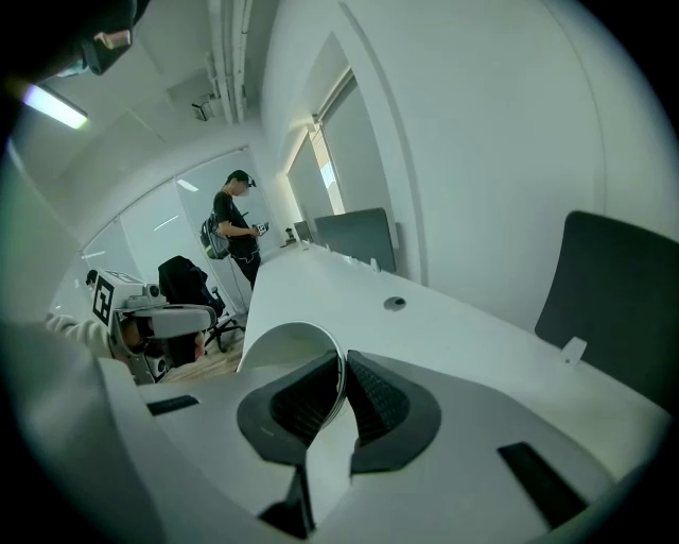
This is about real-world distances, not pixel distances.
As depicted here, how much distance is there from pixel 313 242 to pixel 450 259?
4.511 feet

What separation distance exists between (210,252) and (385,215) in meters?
1.531

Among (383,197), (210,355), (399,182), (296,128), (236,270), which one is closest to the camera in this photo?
(399,182)

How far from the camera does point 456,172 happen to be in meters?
0.268

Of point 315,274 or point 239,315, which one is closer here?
point 315,274

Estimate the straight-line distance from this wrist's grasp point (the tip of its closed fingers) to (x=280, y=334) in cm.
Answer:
5.1

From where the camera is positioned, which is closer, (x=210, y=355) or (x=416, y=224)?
(x=416, y=224)

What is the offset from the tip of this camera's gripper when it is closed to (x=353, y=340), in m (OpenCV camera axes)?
(0.035, 0.111, 0.256)

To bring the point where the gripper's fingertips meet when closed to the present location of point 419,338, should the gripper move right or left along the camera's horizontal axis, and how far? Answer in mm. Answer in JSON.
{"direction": "right", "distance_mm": 174}

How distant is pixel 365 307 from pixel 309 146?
4.290 ft

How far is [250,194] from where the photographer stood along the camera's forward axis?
190.4 centimetres

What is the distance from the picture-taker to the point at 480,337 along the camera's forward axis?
0.250 meters

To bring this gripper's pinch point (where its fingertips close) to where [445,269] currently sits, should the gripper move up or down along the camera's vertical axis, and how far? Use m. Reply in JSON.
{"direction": "up", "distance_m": 0.060}

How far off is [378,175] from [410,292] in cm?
58.0

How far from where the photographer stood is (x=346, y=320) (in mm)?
435

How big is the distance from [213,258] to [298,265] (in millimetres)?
928

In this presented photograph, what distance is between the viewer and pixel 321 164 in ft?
3.497

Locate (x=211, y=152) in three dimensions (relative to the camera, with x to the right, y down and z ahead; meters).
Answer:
(-1.778, -1.628, 1.500)

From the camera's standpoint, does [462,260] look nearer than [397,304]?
Yes

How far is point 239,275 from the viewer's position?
7.042 ft

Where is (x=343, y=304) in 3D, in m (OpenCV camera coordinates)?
(0.004, 0.106, 0.509)

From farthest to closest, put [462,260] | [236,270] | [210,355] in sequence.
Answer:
[236,270]
[210,355]
[462,260]

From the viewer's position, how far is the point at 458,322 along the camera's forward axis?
304 millimetres

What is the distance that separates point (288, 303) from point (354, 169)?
2.652ft

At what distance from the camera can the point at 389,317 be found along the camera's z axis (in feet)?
1.302

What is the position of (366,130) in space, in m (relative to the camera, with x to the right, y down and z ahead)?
(0.118, -0.681, 0.614)

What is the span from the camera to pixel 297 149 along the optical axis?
52.57 inches
